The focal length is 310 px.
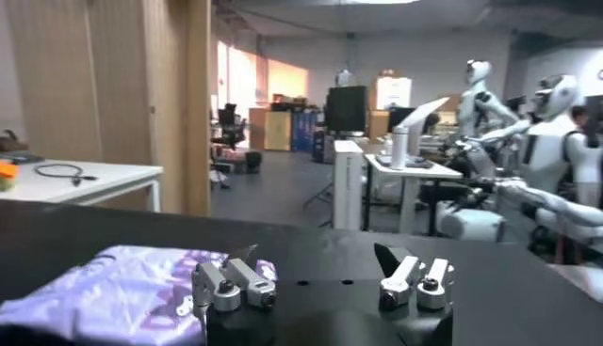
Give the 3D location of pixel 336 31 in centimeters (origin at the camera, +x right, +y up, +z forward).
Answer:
(72.7, 321.7, 676.5)

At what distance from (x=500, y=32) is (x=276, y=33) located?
187.24 inches

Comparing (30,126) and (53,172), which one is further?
(30,126)

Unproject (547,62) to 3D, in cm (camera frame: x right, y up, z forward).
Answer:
(511.4, 242.7, 642.9)

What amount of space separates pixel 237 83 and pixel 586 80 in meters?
7.188

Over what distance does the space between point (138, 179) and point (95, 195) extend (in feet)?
0.686

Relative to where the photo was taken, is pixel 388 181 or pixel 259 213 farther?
pixel 388 181

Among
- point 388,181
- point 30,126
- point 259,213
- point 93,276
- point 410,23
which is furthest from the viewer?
point 410,23

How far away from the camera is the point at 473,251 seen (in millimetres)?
585

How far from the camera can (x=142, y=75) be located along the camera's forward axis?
1.983m

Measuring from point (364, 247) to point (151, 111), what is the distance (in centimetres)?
189.5

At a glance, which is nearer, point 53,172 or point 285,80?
point 53,172

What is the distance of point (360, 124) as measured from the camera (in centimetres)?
223.7

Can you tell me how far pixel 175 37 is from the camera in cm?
222.1

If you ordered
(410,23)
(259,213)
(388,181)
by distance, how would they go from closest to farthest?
(259,213), (388,181), (410,23)

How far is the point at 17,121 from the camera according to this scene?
10.721 feet

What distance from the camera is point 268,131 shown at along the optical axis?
7220 millimetres

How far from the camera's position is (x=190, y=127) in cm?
242.4

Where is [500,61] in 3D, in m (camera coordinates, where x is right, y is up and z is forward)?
(4.234, 2.510, 6.599)

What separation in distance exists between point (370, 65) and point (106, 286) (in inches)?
287.40

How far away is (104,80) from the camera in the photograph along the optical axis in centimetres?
210.4

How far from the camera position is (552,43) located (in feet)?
20.809

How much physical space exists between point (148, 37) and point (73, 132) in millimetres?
922
